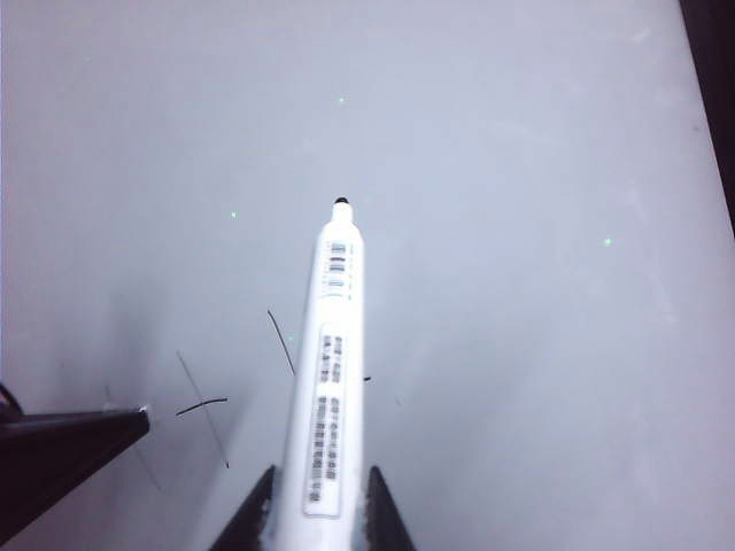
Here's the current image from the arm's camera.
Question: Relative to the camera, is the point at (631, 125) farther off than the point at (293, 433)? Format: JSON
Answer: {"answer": true}

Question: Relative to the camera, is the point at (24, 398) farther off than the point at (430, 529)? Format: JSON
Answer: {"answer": true}

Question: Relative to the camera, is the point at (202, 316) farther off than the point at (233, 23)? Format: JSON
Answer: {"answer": true}

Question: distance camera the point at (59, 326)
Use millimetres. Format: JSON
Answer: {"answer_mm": 452}

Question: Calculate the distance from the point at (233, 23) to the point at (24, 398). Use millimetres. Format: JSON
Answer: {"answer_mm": 428}

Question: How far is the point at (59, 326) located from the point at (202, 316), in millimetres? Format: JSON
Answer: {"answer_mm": 163}

